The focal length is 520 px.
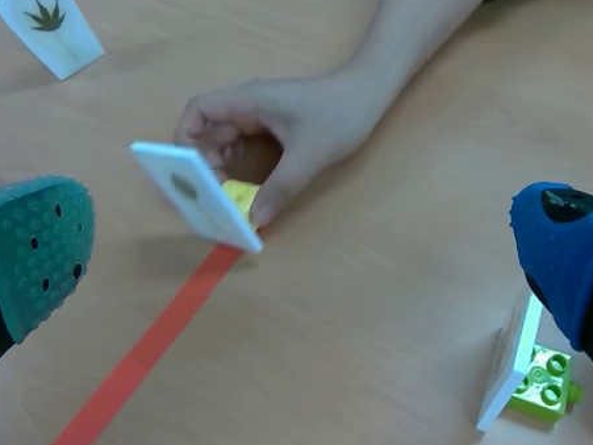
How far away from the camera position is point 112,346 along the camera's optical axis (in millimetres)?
344

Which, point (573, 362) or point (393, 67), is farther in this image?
point (393, 67)

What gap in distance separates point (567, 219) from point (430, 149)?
29.9 centimetres

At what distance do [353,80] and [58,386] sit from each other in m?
0.268

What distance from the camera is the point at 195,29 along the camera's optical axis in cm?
51.3

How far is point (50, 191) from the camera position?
0.103m

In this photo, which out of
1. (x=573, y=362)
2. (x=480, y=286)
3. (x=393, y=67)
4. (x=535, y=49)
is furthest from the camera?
(x=535, y=49)

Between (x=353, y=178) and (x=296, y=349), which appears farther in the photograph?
(x=353, y=178)

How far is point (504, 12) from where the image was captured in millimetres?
451

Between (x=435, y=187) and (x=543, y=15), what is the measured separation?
0.223 meters

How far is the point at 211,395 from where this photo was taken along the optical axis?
1.033ft

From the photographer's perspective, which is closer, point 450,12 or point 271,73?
point 450,12

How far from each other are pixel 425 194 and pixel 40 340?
27.5cm

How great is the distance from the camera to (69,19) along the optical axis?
47.4cm

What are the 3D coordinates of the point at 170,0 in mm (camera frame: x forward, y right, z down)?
(549, -134, -237)

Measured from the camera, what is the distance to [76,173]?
0.433 meters

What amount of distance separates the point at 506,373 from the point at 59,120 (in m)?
0.425

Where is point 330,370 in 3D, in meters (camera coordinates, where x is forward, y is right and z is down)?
(0.309, 0.021, 0.087)

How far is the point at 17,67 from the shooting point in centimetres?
52.8

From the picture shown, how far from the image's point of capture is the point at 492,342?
299 millimetres

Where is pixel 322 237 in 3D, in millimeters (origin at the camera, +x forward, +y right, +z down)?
(358, 19, 10)

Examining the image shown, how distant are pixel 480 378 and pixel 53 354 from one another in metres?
0.265

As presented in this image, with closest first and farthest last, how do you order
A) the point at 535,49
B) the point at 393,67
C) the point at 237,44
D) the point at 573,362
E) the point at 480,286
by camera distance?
the point at 573,362 → the point at 480,286 → the point at 393,67 → the point at 535,49 → the point at 237,44
